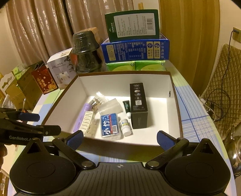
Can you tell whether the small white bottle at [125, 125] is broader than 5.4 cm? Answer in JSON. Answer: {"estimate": false}
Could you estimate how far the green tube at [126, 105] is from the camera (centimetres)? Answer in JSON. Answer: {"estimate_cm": 39.3}
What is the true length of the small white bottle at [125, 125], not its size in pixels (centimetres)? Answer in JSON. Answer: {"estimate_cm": 5.3}
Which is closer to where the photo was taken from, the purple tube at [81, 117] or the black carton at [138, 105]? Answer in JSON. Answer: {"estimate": "black carton"}
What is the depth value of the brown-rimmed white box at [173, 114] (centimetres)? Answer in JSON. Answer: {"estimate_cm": 26.7}
